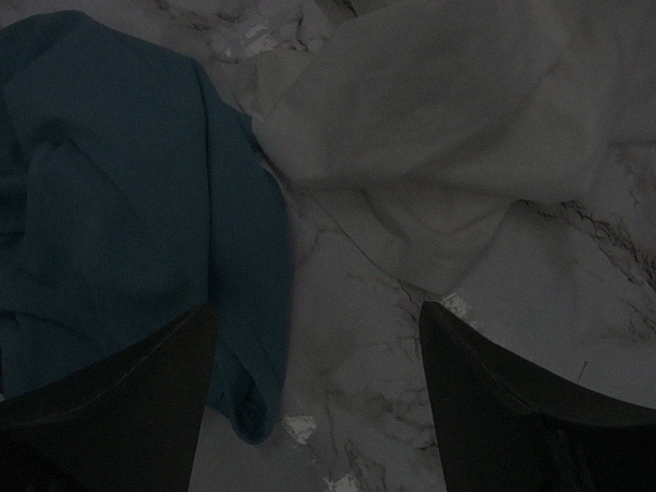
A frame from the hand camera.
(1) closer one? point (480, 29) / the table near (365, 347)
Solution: Point (480, 29)
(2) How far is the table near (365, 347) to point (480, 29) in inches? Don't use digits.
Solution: Seven inches
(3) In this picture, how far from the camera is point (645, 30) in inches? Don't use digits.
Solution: Twelve inches
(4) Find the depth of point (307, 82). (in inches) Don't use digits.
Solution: Eleven inches
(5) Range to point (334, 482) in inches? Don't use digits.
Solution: Twelve inches
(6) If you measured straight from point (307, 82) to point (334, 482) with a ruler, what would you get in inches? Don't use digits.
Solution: Nine inches
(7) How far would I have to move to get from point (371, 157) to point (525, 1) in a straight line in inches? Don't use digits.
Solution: Five inches
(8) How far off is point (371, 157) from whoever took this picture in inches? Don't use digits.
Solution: Ten inches
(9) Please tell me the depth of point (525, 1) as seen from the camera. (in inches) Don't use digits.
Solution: Eleven inches
